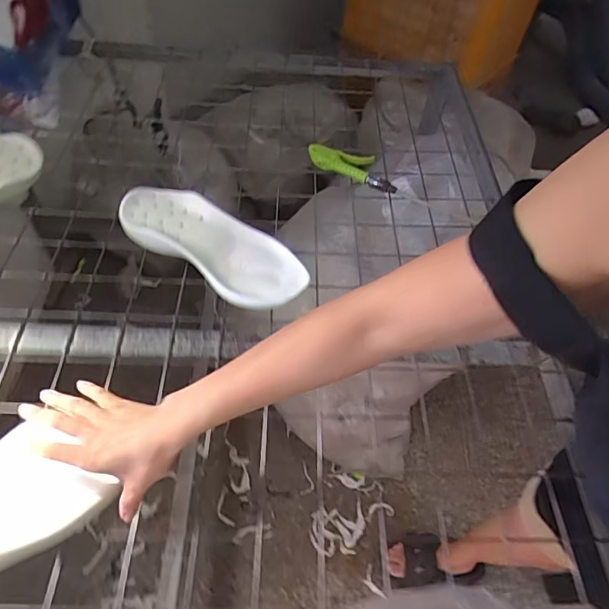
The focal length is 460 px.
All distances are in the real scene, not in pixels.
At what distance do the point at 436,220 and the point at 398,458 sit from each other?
77.0cm

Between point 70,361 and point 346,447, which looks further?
point 346,447

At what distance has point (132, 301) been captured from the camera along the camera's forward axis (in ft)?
2.16

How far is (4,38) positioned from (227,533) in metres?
1.14

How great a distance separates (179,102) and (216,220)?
68.9 centimetres

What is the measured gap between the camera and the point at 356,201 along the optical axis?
2.600 ft

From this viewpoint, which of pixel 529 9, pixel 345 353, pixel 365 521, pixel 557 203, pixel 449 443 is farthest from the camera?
pixel 529 9

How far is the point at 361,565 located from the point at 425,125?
1112 millimetres

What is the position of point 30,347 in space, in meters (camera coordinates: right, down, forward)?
(-0.348, 0.055, 0.587)

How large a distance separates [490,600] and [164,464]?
33.5 cm

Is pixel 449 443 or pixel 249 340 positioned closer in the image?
pixel 249 340

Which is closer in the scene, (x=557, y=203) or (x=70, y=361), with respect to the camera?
(x=557, y=203)

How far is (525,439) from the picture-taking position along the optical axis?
1311mm

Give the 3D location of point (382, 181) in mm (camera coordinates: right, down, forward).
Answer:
(134, -210, 786)

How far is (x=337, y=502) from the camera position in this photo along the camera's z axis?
3.992 feet

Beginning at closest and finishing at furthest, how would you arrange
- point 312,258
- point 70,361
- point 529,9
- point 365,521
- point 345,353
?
point 345,353
point 70,361
point 312,258
point 365,521
point 529,9

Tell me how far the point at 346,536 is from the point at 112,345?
0.86 metres

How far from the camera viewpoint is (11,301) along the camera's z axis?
0.63m

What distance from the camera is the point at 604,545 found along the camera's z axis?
0.48m

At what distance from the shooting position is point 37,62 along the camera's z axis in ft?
2.74

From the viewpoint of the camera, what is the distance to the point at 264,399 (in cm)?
41.2

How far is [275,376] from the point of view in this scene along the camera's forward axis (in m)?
0.40

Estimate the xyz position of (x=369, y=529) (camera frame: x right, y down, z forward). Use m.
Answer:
(0.167, 0.576, 1.177)
